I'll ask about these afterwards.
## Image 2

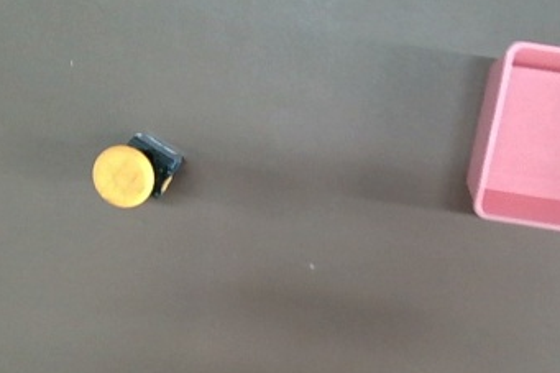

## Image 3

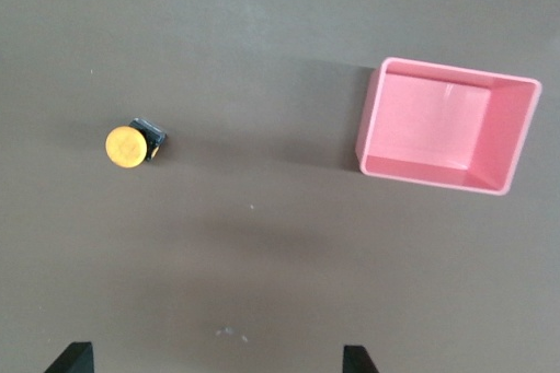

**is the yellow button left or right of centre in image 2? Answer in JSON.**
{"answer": "left"}

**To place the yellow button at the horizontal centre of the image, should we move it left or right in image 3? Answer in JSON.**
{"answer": "right"}

